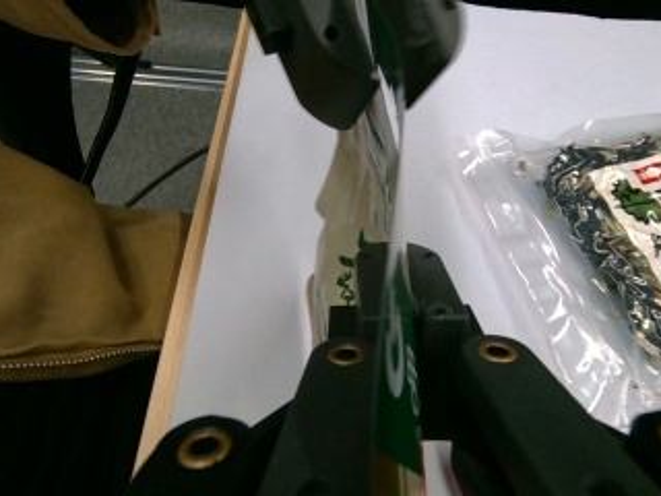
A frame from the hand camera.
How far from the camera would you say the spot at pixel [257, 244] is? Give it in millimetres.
269 millimetres from the camera.

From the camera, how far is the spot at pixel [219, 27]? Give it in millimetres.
The spot at pixel [219, 27] sits about 1416 millimetres away.

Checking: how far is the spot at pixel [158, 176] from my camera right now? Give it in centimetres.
The depth is 112.6 centimetres.

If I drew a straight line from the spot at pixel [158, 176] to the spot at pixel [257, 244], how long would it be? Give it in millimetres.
Looks like 954 millimetres.

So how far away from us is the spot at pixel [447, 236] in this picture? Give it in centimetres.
Maybe 27.6 centimetres.

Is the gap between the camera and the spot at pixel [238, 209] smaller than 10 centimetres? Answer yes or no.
No

